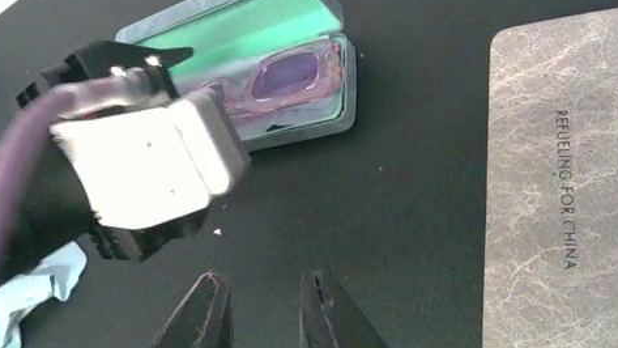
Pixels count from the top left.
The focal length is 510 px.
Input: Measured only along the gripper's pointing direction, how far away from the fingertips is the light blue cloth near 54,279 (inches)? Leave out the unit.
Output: 9.7
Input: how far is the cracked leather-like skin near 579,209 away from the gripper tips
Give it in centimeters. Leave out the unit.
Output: 15.9
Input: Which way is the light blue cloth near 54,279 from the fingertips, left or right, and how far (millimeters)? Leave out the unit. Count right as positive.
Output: -169
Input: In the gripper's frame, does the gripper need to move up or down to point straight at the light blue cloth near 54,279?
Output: down
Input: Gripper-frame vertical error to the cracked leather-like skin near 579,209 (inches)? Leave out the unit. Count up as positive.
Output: -1.7
